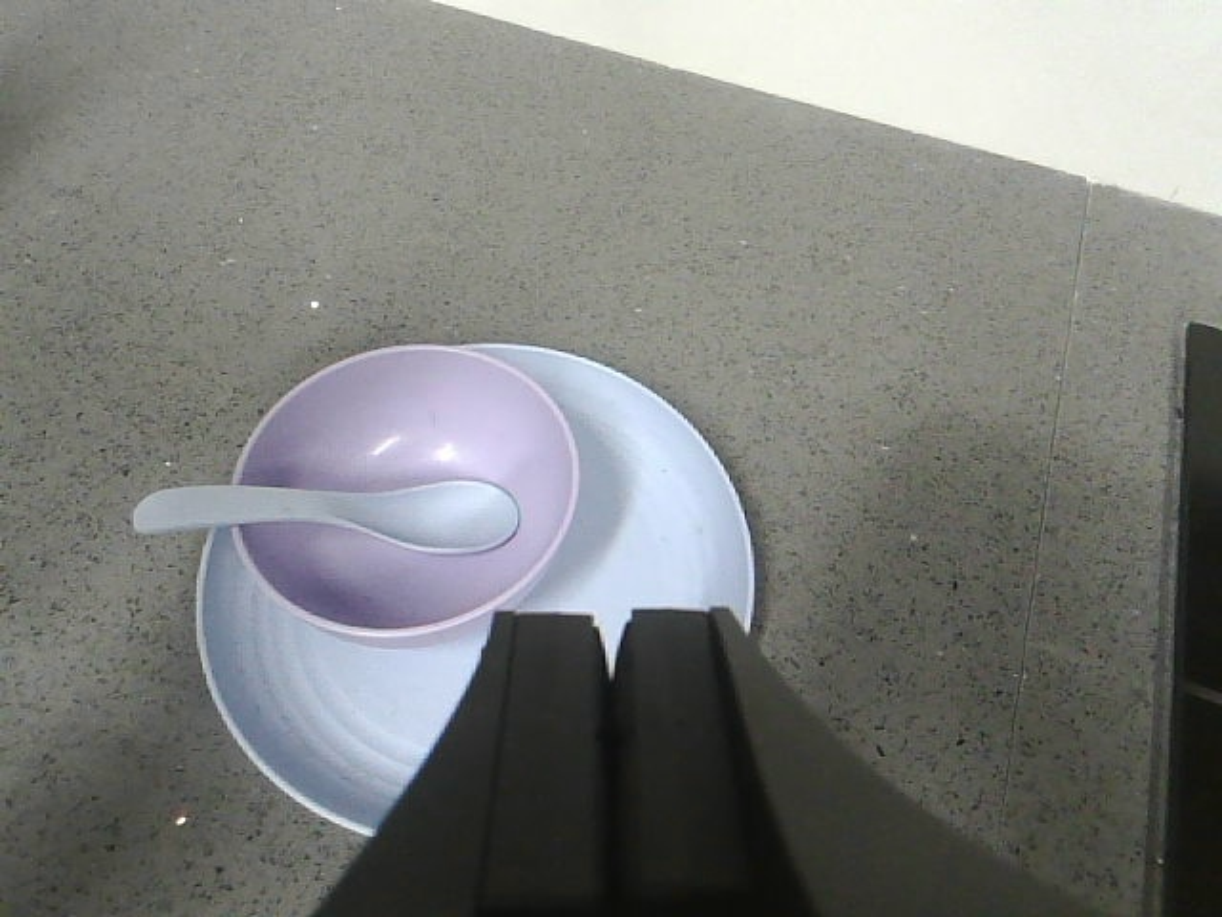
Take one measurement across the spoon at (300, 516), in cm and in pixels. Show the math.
Real size ≈ 14.4 cm
Opposite edges: (134, 516), (518, 516)
Size in the image = 518 − 134 = 384 px
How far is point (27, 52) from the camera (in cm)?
60.2
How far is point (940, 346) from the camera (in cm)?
49.6
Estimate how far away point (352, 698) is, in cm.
36.3
